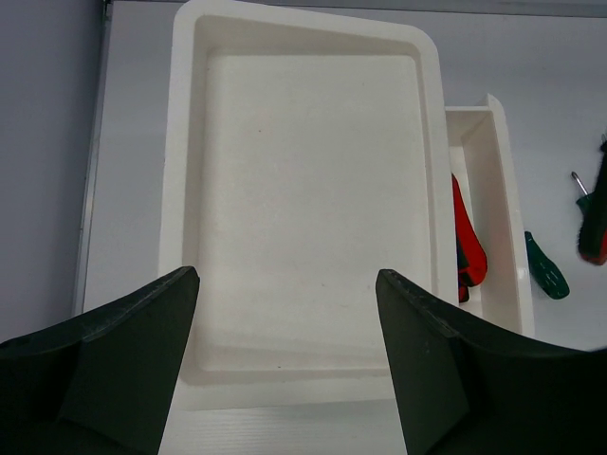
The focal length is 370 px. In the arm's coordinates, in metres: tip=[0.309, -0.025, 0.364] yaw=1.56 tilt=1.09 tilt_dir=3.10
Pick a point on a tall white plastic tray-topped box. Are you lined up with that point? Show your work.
Tall white plastic tray-topped box: pixel (308, 179)
Spot straight below the gripper: (282, 290)
Error right in the image ≈ 0.017 m
Error up in the image ≈ 0.079 m
Image right, in the arm's axes = (cos(yaw), sin(yaw)) = (cos(1.56), sin(1.56)) = (0.011, 1.000)
Image up, in the arm's axes = (-sin(yaw), cos(yaw)) = (-1.000, 0.011)
Move = error right * image right + error up * image up = 0.017 * (0.011, 1.000) + 0.079 * (-1.000, 0.011) = (-0.079, 0.018) m
Target = tip + move = (0.309, -0.025) + (-0.079, 0.018) = (0.230, -0.007) m
Length of the move = sqrt((-0.079)^2 + 0.018^2) = 0.081 m
Lined up (within 0.02 m)? 0.081 >= 0.02, so no
